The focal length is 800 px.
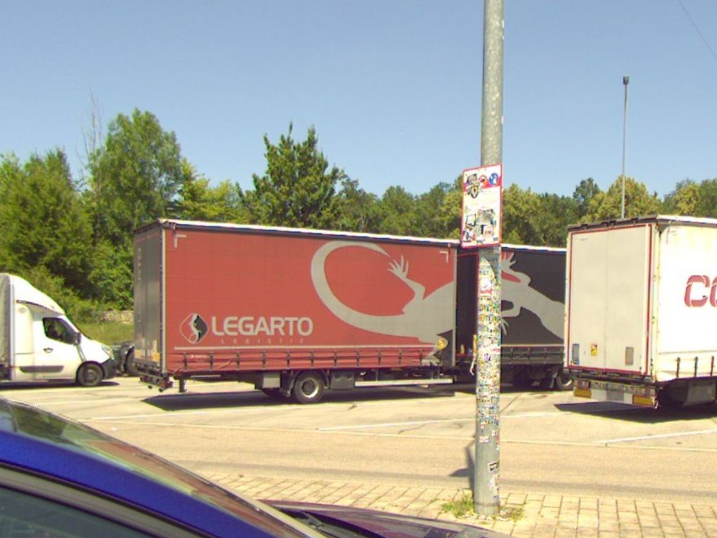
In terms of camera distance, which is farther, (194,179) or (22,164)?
(22,164)

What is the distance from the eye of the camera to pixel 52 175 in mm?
39363

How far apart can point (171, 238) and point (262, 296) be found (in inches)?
95.3

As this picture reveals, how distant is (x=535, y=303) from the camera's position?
22.6 meters

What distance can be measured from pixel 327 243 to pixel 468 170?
42.4ft

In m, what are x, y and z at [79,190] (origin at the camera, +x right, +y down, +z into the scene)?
(-16.10, -4.25, 47.49)

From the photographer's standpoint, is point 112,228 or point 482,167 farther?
point 112,228

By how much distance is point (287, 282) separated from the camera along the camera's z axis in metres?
18.9

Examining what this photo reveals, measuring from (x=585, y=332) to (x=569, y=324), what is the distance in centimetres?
47

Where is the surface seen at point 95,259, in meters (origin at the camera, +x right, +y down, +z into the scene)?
(-13.67, -0.41, 42.37)

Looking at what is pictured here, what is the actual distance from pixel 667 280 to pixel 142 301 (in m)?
11.3

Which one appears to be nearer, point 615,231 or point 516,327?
point 615,231

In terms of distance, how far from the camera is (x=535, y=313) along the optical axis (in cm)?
2251

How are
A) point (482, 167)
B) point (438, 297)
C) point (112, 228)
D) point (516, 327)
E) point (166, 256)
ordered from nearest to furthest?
point (482, 167) → point (166, 256) → point (438, 297) → point (516, 327) → point (112, 228)

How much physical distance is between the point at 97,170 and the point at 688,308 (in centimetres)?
3325

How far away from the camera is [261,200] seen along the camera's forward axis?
45051 mm

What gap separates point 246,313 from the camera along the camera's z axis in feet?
60.1

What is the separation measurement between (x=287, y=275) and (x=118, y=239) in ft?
83.1

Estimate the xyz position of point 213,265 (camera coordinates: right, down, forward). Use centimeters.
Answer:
(-322, -5, 1801)

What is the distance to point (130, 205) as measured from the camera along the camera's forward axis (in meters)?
41.7

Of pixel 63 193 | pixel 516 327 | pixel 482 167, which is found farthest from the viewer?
pixel 63 193

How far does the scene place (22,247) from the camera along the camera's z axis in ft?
123

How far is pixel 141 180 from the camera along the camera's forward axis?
42000 millimetres
